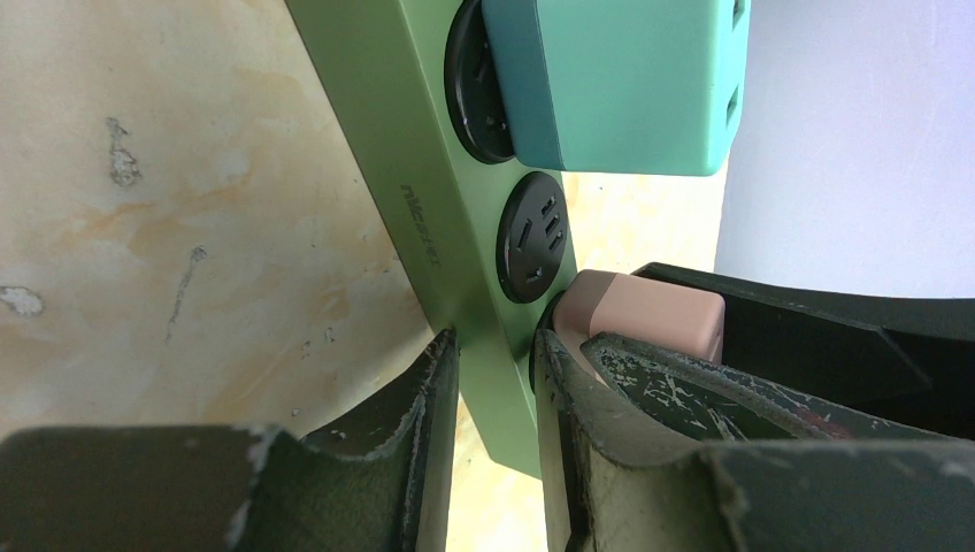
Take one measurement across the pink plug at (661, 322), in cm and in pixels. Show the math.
Real size ≈ 4.8 cm
Opposite edges: (553, 322), (722, 322)
Size in pixels = 722 - 553 = 169 px
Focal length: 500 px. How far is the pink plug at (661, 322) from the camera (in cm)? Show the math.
Depth = focal length * real size / size in pixels = 500 * 4.8 / 169 = 14.2 cm
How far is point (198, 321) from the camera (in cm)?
9.3
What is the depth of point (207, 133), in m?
0.089
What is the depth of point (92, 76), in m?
0.074
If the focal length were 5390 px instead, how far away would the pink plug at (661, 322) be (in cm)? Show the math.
Depth = focal length * real size / size in pixels = 5390 * 4.8 / 169 = 153.1 cm
